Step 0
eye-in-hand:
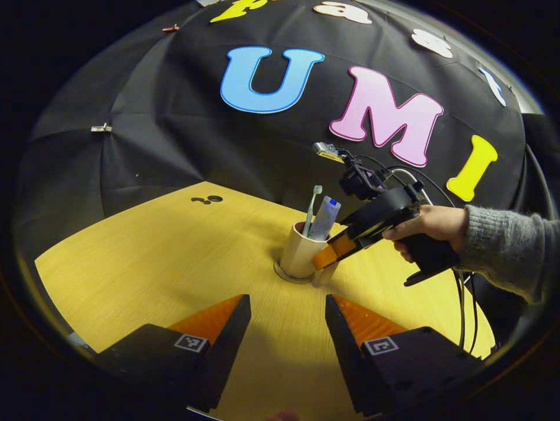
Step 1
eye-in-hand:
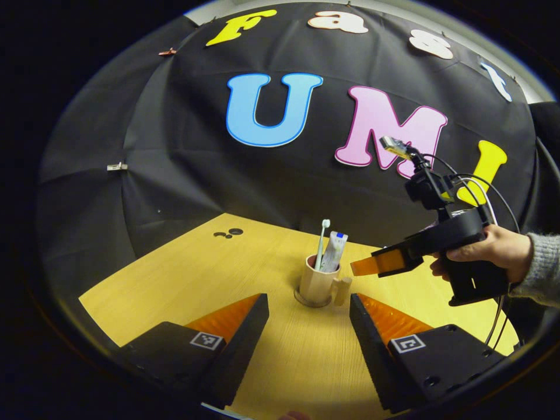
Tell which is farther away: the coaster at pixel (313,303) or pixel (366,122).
pixel (366,122)
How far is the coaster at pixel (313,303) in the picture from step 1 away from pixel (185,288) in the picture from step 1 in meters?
roughly 0.295 meters
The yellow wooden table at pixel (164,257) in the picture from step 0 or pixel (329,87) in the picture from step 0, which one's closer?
the yellow wooden table at pixel (164,257) in the picture from step 0
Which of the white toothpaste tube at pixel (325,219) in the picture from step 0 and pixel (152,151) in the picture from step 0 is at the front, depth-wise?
the white toothpaste tube at pixel (325,219) in the picture from step 0
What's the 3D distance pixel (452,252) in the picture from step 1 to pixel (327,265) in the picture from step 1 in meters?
roughly 0.252 meters
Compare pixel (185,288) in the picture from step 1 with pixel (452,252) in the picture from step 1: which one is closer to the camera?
pixel (452,252) in the picture from step 1
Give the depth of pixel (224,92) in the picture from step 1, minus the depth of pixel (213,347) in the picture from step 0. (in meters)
0.460 meters
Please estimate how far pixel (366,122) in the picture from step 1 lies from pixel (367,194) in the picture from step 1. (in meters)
roughly 0.271 meters
